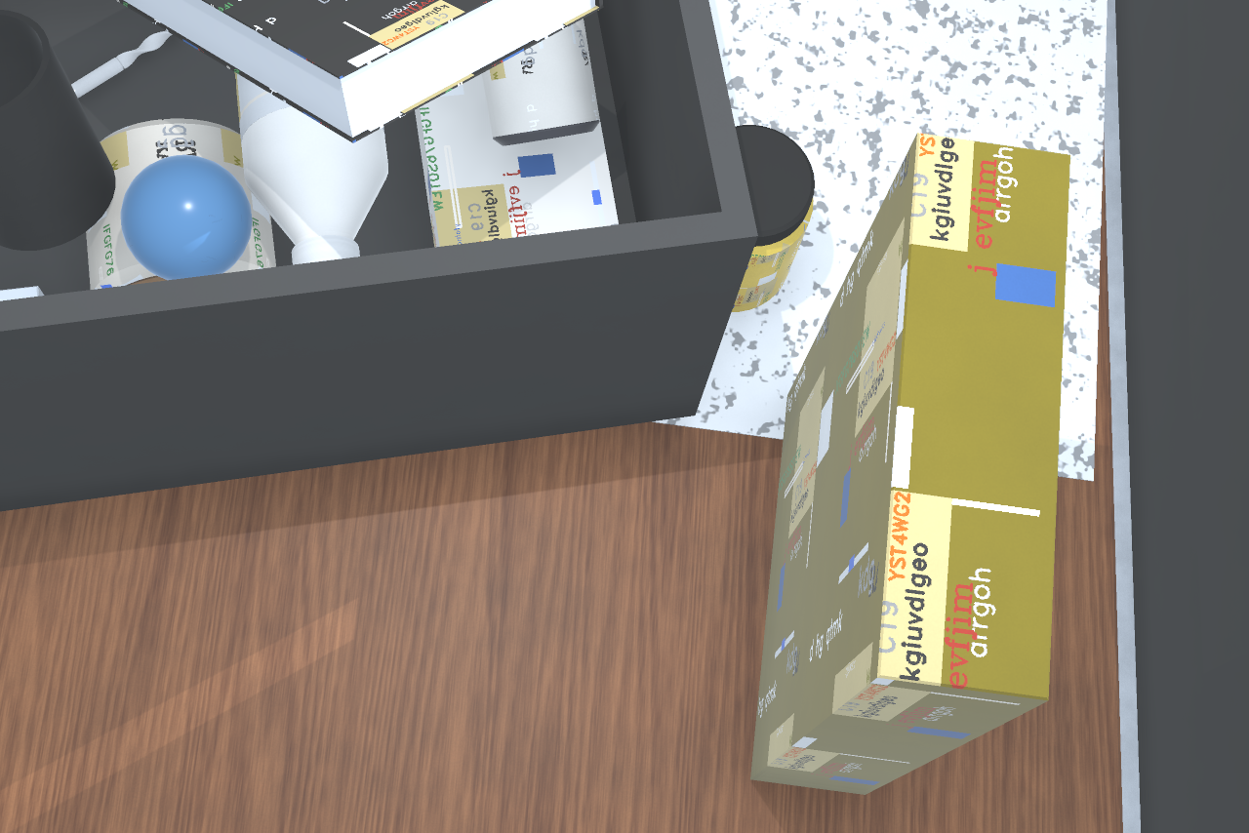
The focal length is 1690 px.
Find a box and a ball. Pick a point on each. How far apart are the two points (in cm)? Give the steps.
Box: at (921, 479), depth ≈ 56.1 cm
Ball: at (185, 218), depth ≈ 72.7 cm
Difference across the image ≈ 30.5 cm
Depth difference = 72.7 - 56.1 = 16.6 cm
Straight-line distance = sqrt(difference across the image^2 + depth difference^2) = sqrt(30.5^2 + 16.6^2) = 34.7 cm
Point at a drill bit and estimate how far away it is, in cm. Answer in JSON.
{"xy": [118, 63], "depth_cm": 89.5}
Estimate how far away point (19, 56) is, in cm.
75.5
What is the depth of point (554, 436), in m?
0.859
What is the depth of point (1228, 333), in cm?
133.3
